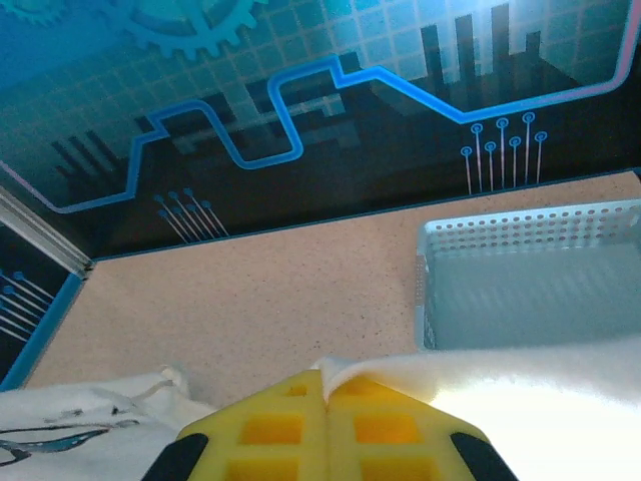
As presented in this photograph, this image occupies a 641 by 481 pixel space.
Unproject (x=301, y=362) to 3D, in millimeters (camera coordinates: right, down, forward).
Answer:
(-30, 176, 586)

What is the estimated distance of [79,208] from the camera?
847mm

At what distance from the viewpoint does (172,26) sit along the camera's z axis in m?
0.536

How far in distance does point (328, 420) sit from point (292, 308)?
0.598m

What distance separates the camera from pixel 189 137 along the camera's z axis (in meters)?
0.674

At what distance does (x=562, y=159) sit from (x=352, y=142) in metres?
0.342

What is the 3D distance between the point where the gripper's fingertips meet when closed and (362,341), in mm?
498

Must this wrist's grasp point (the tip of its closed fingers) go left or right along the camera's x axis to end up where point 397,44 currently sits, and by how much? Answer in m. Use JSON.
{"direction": "right", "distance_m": 0.099}

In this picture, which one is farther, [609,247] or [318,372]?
[609,247]

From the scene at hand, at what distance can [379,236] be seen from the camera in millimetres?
695

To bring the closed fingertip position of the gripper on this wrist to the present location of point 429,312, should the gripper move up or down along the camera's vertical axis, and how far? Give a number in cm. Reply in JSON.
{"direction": "down", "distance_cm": 5.4}

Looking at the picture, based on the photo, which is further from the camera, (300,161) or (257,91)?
(300,161)

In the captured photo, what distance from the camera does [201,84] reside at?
597 millimetres

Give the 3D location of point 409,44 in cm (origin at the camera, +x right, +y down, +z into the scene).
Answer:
(11.7, -26.8, 52.2)

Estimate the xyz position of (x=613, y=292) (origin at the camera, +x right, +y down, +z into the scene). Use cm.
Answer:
(37.3, 6.1, 49.6)

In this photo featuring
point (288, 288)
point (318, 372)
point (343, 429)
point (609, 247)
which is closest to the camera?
point (343, 429)

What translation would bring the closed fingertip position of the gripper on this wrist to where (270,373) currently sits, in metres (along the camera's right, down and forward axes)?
(-0.079, 0.160, 0.500)

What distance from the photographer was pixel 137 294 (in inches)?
32.18

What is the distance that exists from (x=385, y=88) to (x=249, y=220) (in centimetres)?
38.9

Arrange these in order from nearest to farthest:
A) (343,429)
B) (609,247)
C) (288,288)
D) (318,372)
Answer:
(343,429)
(318,372)
(609,247)
(288,288)

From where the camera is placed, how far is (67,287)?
945mm

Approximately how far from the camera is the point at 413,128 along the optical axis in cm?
61.8

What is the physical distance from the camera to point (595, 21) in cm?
47.7

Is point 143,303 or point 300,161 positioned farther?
point 143,303

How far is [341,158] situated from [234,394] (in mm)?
417

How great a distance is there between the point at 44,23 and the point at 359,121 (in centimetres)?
47.1

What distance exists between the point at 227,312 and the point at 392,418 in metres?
0.661
